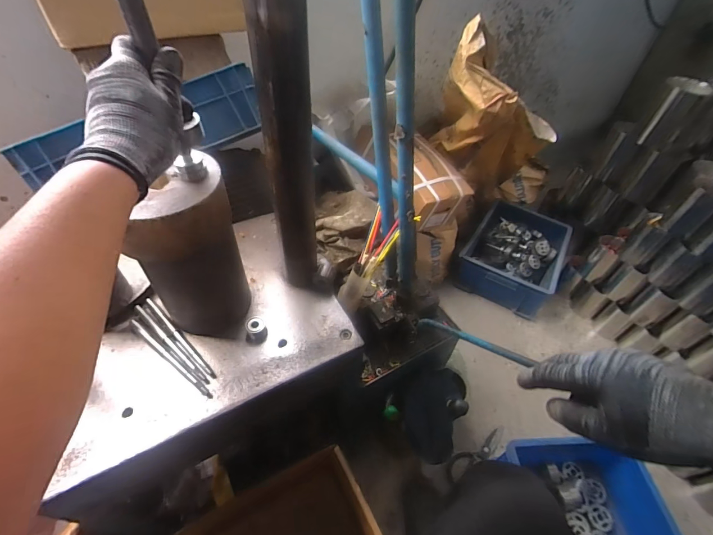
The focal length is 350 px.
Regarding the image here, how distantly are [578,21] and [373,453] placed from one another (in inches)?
63.35

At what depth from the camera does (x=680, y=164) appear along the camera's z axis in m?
0.951

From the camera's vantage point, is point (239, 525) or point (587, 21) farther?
point (587, 21)

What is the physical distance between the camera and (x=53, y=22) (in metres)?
0.543

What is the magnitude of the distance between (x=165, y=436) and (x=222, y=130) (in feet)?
1.766

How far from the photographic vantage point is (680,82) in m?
0.855

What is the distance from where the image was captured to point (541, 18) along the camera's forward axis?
1235mm

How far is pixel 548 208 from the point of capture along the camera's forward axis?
1352 millimetres

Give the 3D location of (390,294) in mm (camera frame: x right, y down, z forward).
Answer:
(71, 57, 743)

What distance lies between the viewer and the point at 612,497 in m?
0.760

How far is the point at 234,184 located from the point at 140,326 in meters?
0.504

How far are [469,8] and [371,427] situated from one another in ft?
4.055

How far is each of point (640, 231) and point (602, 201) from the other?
215 mm

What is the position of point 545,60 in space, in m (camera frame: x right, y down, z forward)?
(0.754, -0.823, 1.395)

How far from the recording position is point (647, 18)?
4.234 ft

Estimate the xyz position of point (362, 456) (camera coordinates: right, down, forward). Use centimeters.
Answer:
(1.3, 42.8, 79.3)

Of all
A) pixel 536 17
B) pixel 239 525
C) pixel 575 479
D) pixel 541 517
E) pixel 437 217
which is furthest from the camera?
pixel 536 17

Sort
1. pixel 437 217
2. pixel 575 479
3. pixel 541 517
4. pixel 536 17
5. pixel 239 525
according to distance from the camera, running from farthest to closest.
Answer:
pixel 536 17 > pixel 437 217 > pixel 575 479 > pixel 239 525 > pixel 541 517

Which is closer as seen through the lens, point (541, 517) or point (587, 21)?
point (541, 517)

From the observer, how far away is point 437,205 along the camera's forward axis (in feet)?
3.370

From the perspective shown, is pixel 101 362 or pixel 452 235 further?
pixel 452 235

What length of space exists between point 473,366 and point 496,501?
0.653 m

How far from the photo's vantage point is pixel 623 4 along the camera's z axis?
4.092ft
